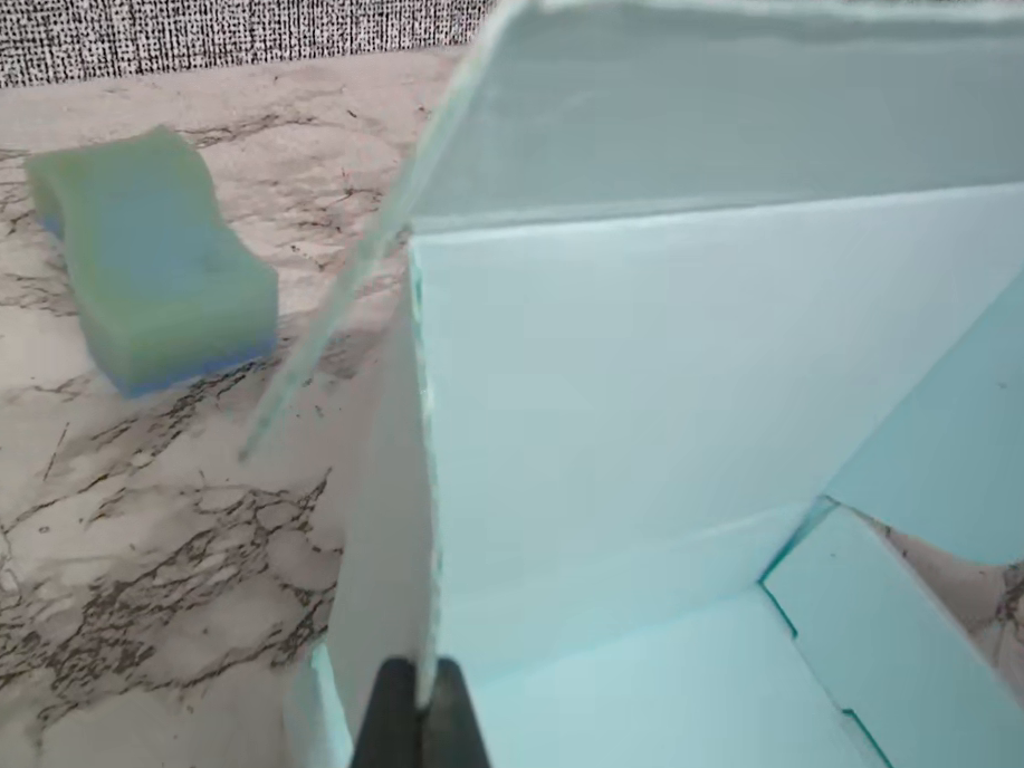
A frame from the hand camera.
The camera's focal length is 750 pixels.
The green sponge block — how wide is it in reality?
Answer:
5.7 centimetres
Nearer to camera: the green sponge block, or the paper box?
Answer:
The paper box
